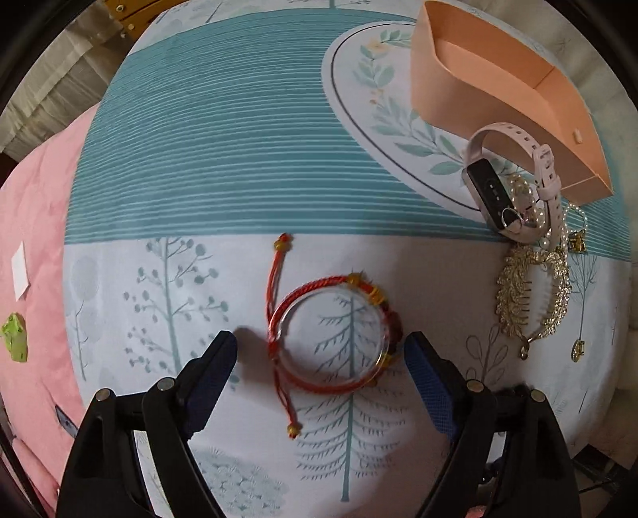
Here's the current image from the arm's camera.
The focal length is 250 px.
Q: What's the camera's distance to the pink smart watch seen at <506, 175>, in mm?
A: Its depth is about 119mm.
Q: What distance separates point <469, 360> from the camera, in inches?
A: It's 4.6in away.
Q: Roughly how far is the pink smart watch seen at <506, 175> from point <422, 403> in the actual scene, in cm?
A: Close to 15.5cm.
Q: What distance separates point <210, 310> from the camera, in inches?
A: Roughly 4.8in.
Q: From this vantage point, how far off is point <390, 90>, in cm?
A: I'd estimate 12.3cm.
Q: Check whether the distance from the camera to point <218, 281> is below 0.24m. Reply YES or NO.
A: YES.
